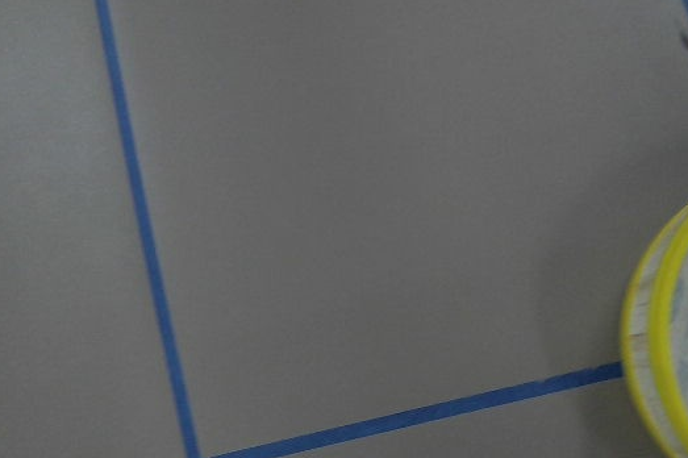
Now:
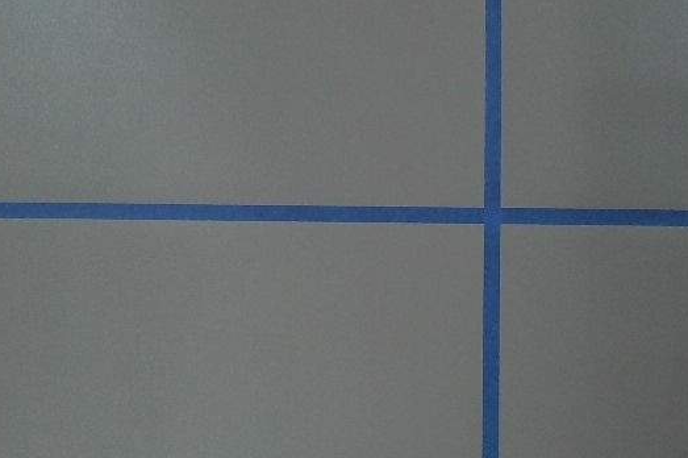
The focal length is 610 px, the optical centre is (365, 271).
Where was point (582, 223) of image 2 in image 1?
[268, 457]
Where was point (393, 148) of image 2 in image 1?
[97, 428]
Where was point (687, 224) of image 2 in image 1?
[360, 436]
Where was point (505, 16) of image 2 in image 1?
[167, 288]
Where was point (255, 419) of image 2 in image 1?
out of view
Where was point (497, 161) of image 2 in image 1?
[185, 418]
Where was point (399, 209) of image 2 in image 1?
out of view
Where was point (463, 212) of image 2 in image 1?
out of view
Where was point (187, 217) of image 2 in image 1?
out of view
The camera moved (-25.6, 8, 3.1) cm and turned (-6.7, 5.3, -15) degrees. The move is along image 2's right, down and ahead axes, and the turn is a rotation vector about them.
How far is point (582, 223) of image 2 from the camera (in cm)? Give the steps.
Match in image 1: (268, 457)
Lens distortion: small
With the camera's turn undone = (268, 457) rotated by (6.7, -5.3, 15) degrees = (177, 347)
Disparity in x = 177 - 582 = -405 px
Pixels from centre = 177 - 365 = -188 px
Depth = (focal length * move right - pixels from centre * move ahead) / disparity = (610 * (-25.6) - (-188) * 3.1) / (-405) = (-15616 - (-582.8)) / (-405) = -15033.2 / (-405) = 37.1 cm
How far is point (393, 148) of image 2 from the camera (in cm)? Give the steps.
Match in image 1: (97, 428)
Lens distortion: small
With the camera's turn undone = (97, 428) rotated by (6.7, -5.3, 15) degrees = (8, 277)
Disparity in x = 8 - 393 = -385 px
Pixels from centre = 8 - 365 = -357 px
Depth = (focal length * move right - pixels from centre * move ahead) / disparity = (610 * (-25.6) - (-357) * 3.1) / (-385) = (-15616 - (-1106.7)) / (-385) = -14509.3 / (-385) = 37.7 cm
